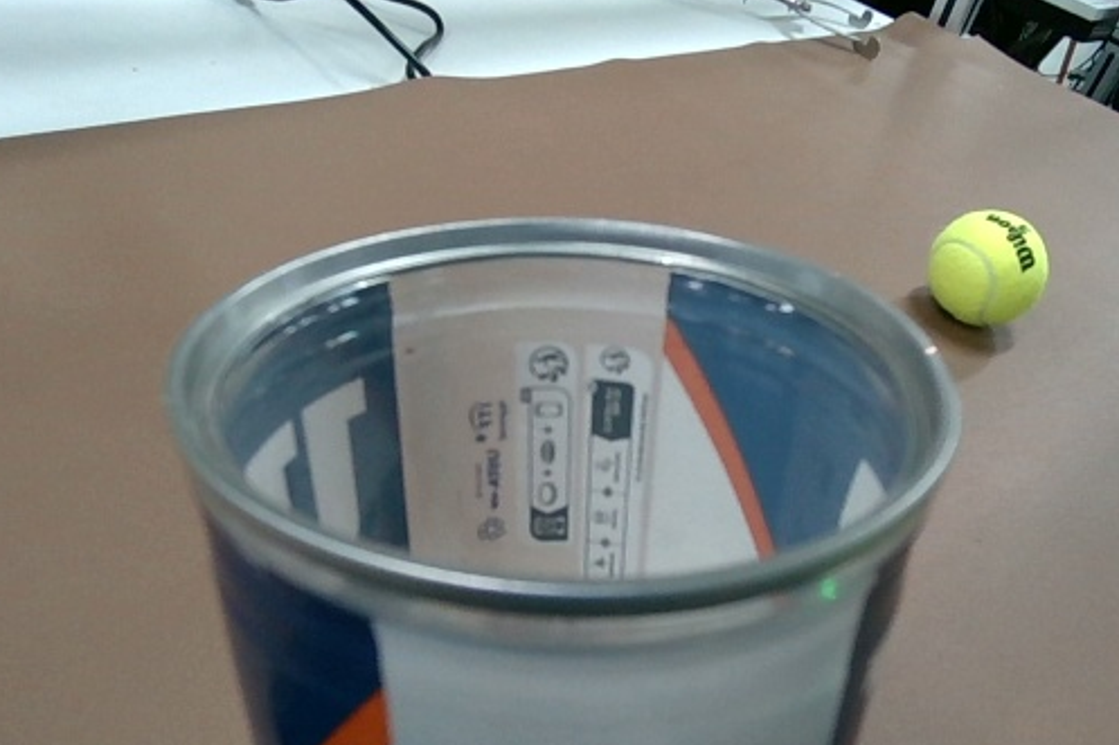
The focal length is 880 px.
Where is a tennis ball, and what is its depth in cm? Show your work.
Pixel: (987, 257)
Opposite edges: (930, 267), (1048, 267)
Apparent span = 1048 − 930 = 118 px
True span ≈ 6.4 cm
Depth = focal length × true span / apparent span = 880 × 6.4 / 118 = 47.7 cm
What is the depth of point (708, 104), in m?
0.697
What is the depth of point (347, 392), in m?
0.140
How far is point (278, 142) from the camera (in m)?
0.511
